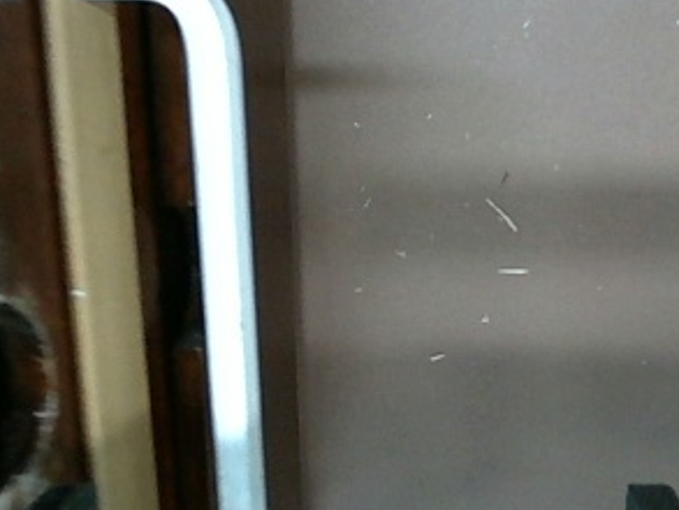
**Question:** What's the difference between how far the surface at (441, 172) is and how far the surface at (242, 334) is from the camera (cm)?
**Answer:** Approx. 14.1 cm.

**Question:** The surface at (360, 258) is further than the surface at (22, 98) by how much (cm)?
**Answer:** Approx. 18.9 cm.

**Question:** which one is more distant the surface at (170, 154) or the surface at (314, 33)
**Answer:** The surface at (314, 33).

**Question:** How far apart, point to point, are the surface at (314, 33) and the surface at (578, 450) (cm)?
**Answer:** Approx. 20.0 cm.

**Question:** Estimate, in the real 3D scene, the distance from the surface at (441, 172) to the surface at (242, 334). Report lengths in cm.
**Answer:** Approx. 16.2 cm.

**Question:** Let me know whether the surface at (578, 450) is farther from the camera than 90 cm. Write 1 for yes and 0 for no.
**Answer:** 0

